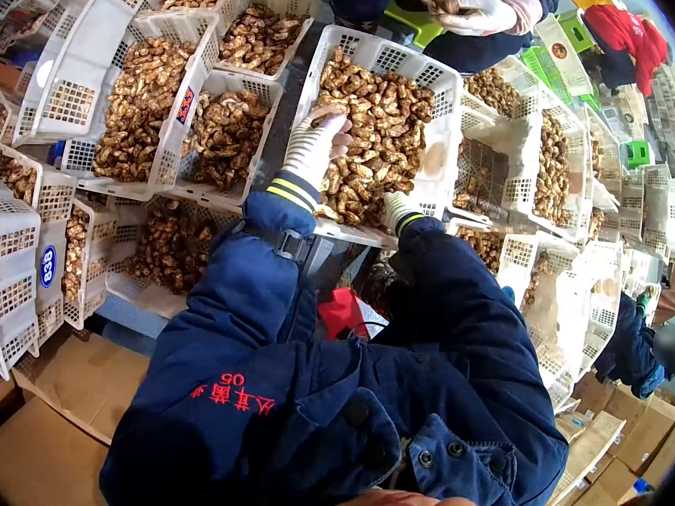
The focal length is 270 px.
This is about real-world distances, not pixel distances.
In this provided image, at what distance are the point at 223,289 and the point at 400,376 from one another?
0.701 feet

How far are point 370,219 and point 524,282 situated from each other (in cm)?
52.5

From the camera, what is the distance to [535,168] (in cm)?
61.4

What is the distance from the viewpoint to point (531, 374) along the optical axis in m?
0.206

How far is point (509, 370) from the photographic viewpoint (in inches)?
8.37

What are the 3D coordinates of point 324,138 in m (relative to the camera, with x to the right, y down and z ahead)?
(-0.016, -0.153, 0.334)

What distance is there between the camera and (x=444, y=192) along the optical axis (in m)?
0.572

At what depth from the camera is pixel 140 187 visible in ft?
1.427

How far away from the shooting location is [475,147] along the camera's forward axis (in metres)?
0.909

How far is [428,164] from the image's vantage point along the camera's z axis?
0.635 meters

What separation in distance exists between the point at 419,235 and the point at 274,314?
0.287 meters

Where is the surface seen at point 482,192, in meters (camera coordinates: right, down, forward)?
(0.587, -0.239, 0.944)

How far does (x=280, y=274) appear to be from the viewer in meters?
0.317

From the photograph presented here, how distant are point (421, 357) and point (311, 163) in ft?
0.890

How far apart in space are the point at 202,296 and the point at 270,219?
124mm

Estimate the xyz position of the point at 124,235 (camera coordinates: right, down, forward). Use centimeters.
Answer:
(-69.1, -5.2, 66.7)

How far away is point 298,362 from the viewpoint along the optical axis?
25.1cm
